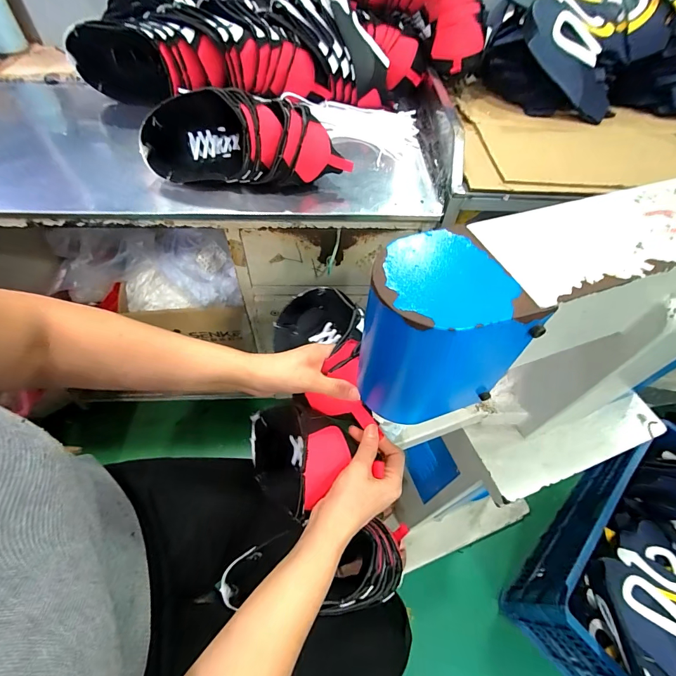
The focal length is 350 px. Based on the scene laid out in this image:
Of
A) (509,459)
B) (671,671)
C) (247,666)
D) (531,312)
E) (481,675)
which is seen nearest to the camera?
(531,312)

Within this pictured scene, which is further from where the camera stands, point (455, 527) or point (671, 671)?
point (455, 527)

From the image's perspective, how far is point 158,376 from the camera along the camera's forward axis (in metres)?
0.360

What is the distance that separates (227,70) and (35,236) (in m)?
0.737

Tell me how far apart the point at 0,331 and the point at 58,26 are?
3.764 ft

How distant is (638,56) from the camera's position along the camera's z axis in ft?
2.501

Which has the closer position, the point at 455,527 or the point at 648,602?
the point at 648,602

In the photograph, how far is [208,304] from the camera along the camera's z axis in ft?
3.341

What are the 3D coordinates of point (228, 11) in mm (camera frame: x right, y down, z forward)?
(-224, -669, 723)

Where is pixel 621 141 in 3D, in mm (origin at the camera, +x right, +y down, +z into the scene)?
(610, -423, 757)

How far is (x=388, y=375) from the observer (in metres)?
0.323

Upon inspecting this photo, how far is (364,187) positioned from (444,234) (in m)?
0.437

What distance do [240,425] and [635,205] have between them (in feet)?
3.841

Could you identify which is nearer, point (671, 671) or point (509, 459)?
point (509, 459)

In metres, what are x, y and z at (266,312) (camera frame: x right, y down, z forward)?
(-0.161, -0.057, 0.795)

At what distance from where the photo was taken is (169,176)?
0.612 metres

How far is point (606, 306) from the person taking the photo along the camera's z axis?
0.265 m

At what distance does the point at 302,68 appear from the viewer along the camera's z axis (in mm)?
744

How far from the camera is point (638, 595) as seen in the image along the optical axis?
0.778 metres

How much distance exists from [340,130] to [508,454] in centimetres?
70.2

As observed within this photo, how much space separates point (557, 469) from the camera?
48.0 centimetres

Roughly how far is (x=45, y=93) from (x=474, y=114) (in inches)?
48.32

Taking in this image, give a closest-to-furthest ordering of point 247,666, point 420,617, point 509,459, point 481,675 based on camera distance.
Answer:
point 247,666
point 509,459
point 481,675
point 420,617
